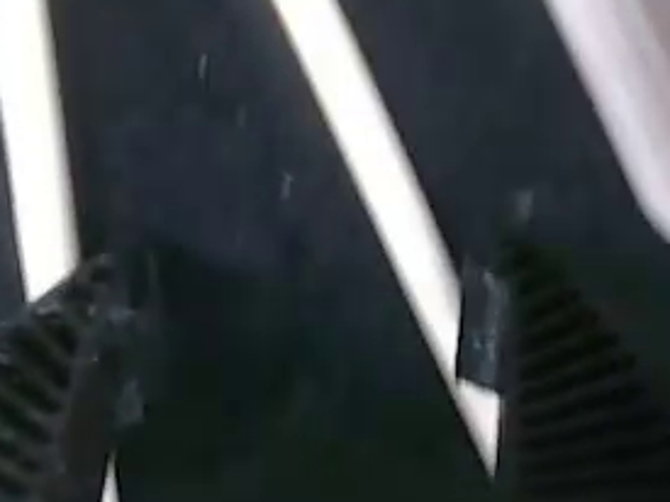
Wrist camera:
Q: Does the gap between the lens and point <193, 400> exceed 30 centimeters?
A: nope
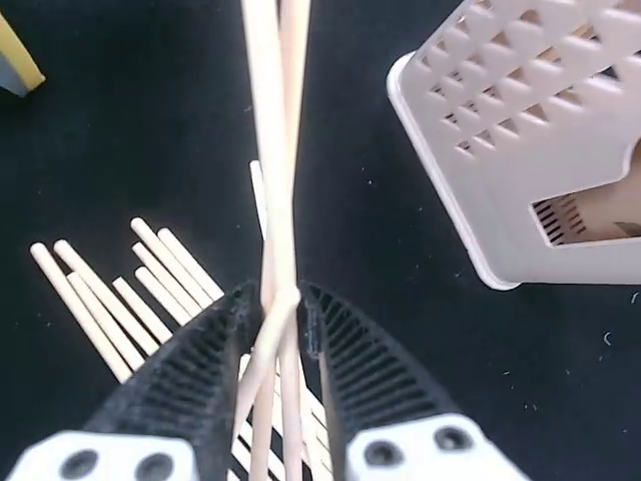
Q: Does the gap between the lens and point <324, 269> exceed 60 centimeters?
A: nope
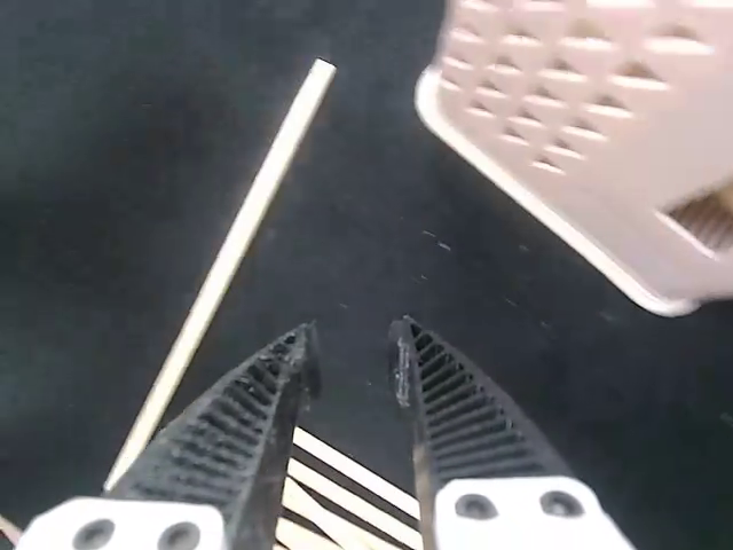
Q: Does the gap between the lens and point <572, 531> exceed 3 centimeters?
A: yep
